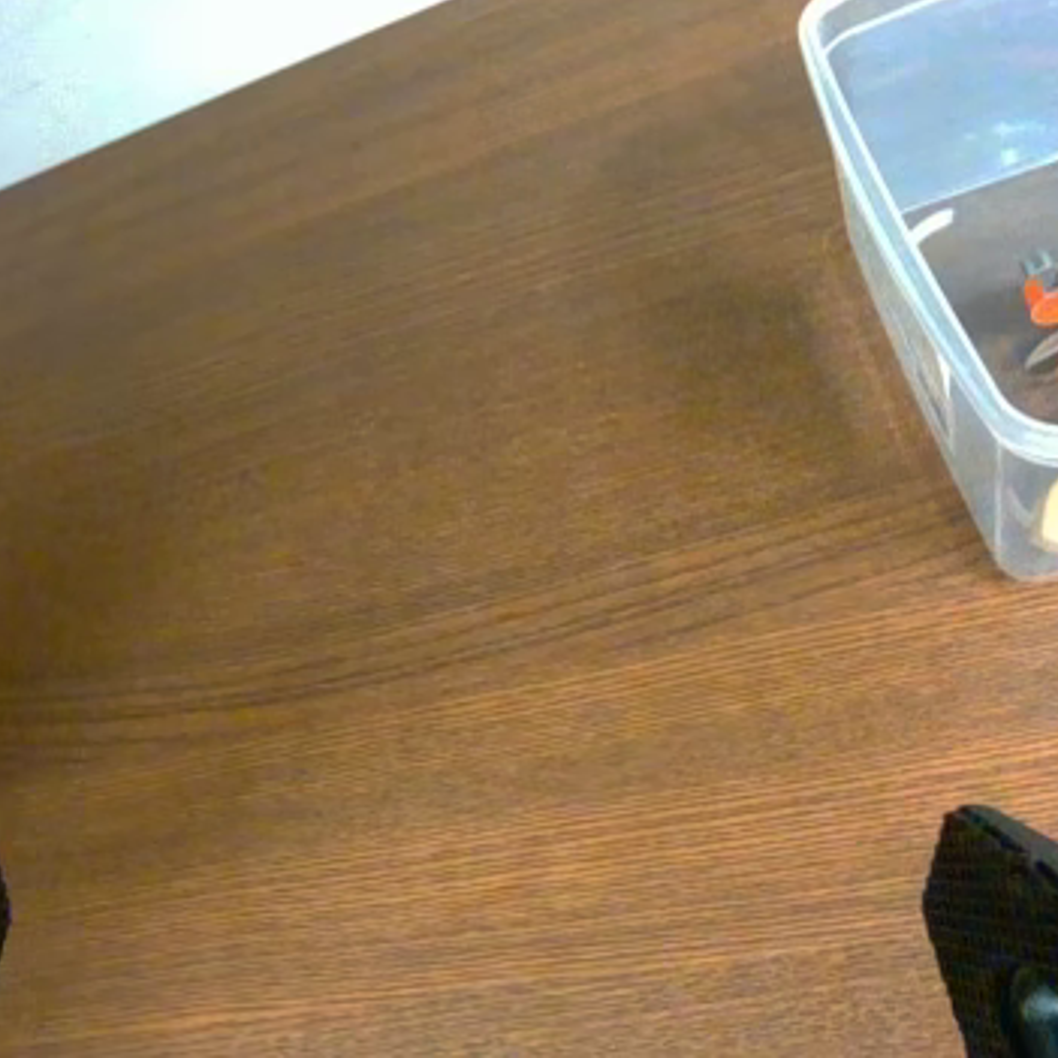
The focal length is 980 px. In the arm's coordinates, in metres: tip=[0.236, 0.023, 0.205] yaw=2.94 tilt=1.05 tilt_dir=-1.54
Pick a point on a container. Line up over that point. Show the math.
Container: pixel (1029, 91)
Going straight down, the gripper lands at: (754, 1024)
Error right in the image ≈ 0.139 m
Error up in the image ≈ 0.285 m
Image right, in the arm's axes = (cos(yaw), sin(yaw)) = (cos(2.94), sin(2.94)) = (-0.980, 0.200)
Image up, in the arm's axes = (-sin(yaw), cos(yaw)) = (-0.200, -0.980)
Move = error right * image right + error up * image up = 0.139 * (-0.980, 0.200) + 0.285 * (-0.200, -0.980) = (-0.193, -0.252) m
New position = tip + move = (0.236, 0.023) + (-0.193, -0.252) = (0.043, -0.229) m
Length of the move = sqrt((-0.193)^2 + (-0.252)^2) = 0.317 m
Lined up before the move (within 0.02 m)? 0.317 >= 0.02, so no
